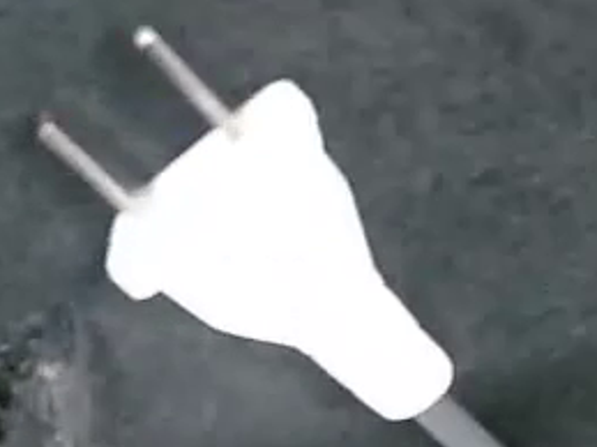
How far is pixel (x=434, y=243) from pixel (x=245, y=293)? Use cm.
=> 2.2 cm
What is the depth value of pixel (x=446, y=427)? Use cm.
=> 13.1 cm
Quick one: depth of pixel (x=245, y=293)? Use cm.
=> 11.1 cm
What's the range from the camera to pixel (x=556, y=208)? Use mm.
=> 120 mm
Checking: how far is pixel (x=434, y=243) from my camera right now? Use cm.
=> 11.8 cm
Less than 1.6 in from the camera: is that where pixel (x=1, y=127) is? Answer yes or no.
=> no
